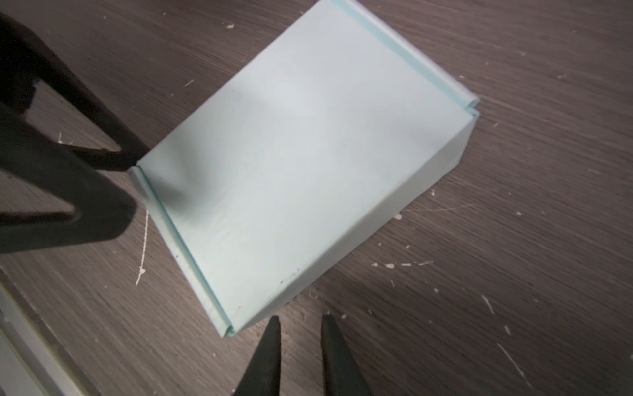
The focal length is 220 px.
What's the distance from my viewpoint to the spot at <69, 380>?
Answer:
5.9 inches
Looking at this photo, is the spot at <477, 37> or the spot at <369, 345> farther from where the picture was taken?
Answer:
the spot at <477, 37>
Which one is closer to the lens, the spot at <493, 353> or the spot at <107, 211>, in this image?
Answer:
the spot at <107, 211>
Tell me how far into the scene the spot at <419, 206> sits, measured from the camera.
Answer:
5.3 inches
